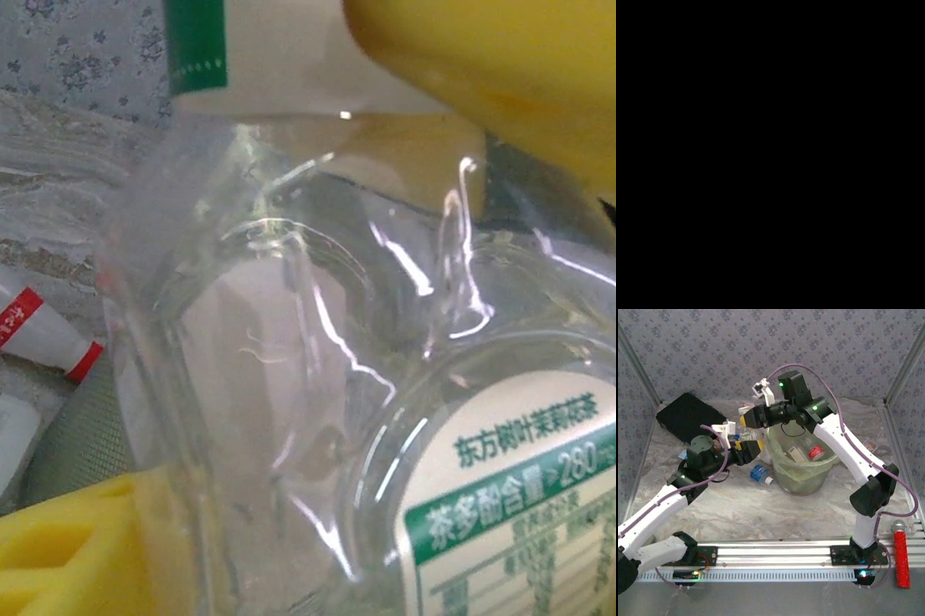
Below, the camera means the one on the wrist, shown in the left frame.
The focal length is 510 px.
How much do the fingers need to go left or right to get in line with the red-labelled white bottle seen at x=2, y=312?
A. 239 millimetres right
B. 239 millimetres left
B

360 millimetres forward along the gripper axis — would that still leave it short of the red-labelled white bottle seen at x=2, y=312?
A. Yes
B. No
B

